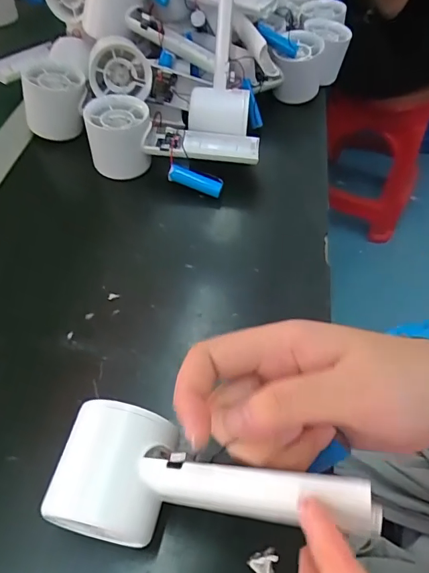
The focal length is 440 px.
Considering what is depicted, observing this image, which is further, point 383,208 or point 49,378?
point 383,208

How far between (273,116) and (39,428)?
1.314ft

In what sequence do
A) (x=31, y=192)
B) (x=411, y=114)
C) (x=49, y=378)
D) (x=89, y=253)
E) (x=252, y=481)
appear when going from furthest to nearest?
(x=411, y=114) > (x=31, y=192) > (x=89, y=253) > (x=49, y=378) > (x=252, y=481)

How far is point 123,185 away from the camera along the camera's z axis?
427mm

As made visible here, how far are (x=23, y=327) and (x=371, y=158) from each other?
4.947ft

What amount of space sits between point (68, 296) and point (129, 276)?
4.8 centimetres

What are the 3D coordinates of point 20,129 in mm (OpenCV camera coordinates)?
(-196, -158, 449)

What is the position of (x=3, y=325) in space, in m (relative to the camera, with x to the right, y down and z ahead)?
(-0.151, 0.028, 0.319)

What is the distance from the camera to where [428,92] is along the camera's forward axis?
3.658 feet

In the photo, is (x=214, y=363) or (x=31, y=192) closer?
(x=214, y=363)

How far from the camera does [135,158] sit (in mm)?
411

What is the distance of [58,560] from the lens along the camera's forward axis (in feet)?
0.756

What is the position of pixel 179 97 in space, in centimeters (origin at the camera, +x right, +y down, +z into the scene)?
(-3.6, -19.2, 45.3)

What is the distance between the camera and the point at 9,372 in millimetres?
299

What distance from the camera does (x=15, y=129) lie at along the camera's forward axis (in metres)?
0.448

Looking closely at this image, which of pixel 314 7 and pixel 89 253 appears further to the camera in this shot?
pixel 314 7

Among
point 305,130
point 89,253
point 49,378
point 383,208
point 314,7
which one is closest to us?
point 49,378

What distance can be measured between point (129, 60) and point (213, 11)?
0.351 ft

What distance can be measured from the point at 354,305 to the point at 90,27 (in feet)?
4.593

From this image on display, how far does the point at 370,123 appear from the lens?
46.52 inches

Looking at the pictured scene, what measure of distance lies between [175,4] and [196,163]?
188mm

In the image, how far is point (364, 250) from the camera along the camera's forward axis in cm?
155.2

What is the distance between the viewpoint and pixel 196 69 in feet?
1.498
